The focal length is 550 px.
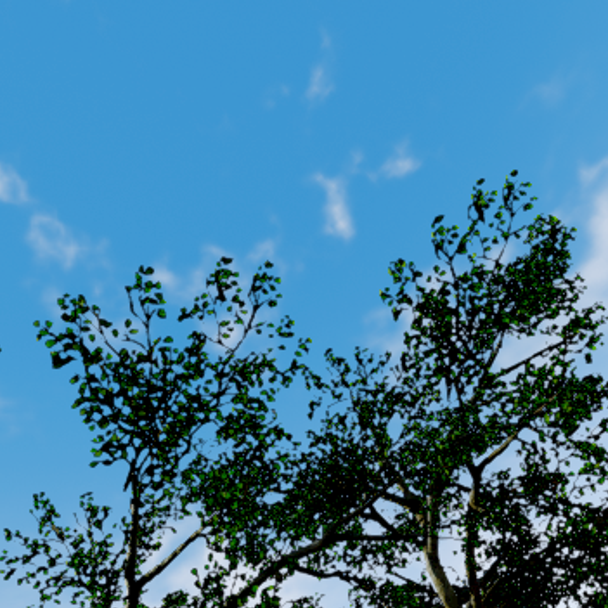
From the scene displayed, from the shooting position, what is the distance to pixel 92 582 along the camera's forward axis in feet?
27.9

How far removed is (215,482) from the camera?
20.4 ft

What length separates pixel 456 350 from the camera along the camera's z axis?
18950mm

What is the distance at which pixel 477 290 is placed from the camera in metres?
19.0

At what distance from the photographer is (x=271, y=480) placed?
6.56m

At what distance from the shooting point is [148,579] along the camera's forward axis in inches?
287

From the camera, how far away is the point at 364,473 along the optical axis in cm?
2785

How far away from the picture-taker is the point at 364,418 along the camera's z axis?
24.7 meters
